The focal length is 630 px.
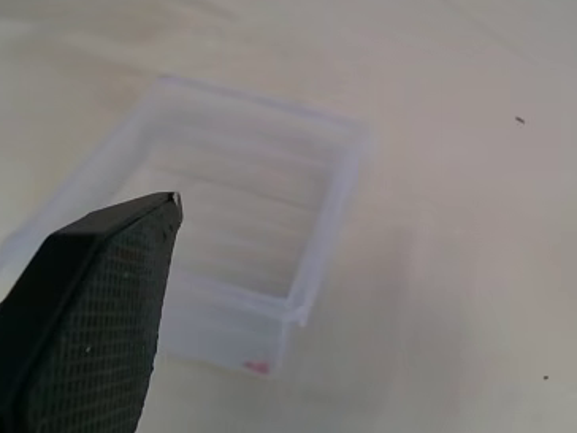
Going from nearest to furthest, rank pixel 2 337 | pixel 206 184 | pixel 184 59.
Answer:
pixel 2 337, pixel 206 184, pixel 184 59

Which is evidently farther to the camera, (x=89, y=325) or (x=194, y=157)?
(x=194, y=157)

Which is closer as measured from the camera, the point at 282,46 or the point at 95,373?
the point at 95,373

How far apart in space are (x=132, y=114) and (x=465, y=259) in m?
0.165

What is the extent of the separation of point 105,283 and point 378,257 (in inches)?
7.24

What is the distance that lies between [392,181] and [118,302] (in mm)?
218

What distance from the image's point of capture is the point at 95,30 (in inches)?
14.02

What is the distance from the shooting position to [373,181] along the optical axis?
0.284 metres

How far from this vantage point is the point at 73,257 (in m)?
0.076

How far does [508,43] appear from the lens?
0.405m

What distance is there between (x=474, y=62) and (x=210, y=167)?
0.653 ft

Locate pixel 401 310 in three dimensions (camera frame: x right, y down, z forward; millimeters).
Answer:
(42, 34, 234)

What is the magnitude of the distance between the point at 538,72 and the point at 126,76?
0.250m

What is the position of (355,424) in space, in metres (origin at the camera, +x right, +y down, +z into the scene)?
(0.021, 0.064, 0.199)

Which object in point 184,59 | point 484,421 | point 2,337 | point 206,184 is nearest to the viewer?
point 2,337

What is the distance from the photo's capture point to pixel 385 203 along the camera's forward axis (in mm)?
275

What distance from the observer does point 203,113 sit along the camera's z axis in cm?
30.4

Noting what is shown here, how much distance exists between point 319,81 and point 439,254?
0.440 ft

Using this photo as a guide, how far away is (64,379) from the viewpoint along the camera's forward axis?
6.7 cm

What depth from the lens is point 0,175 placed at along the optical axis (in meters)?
0.262

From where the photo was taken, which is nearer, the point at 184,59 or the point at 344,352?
the point at 344,352

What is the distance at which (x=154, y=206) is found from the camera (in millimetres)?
97

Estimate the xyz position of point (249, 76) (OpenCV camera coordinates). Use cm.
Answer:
(-2.1, -7.6, 33.7)
